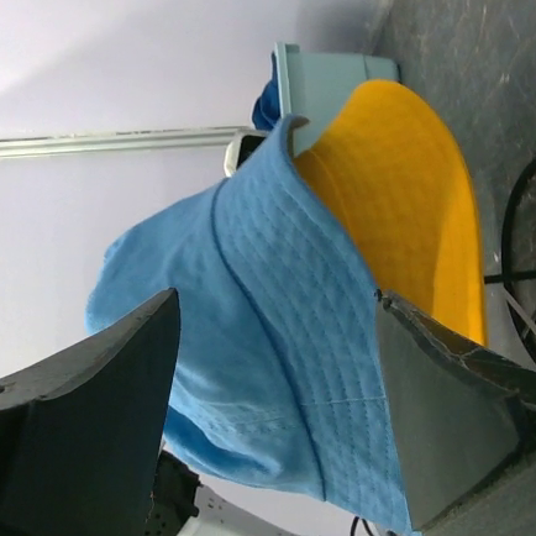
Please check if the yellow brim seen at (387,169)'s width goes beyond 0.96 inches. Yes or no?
yes

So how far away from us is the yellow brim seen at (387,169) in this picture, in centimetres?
21.0 centimetres

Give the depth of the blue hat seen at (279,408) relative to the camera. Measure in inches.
7.7 inches

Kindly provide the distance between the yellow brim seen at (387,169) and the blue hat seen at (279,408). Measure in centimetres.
11.0 centimetres

